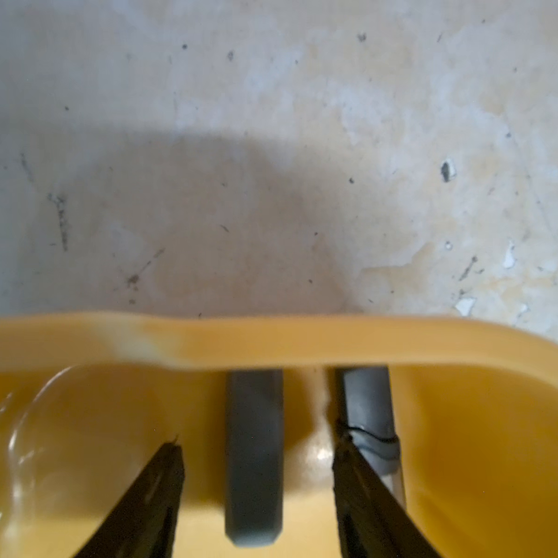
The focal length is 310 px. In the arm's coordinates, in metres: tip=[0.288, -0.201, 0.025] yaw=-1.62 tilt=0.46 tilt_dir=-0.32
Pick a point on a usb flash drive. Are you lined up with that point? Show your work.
Usb flash drive: at (254, 493)
Spot straight below the gripper: (263, 450)
Offset right in the picture ≈ -0.002 m
Offset up in the picture ≈ -0.013 m
Picture right, in the arm's axes = (cos(yaw), sin(yaw)) = (cos(-1.62), sin(-1.62)) = (-0.049, -0.999)
Picture up, in the arm's axes = (-sin(yaw), cos(yaw)) = (0.999, -0.049)
Move = offset right × picture right + offset up × picture up = -0.002 × (-0.049, -0.999) + (-0.013) × (0.999, -0.049) = (-0.013, 0.003) m
New position = tip + move = (0.288, -0.201) + (-0.013, 0.003) = (0.275, -0.198) m
Distance to move = √((-0.013)² + 0.003²) = 0.013 m
Lined up (within 0.02 m)? 0.013 < 0.02, so yes
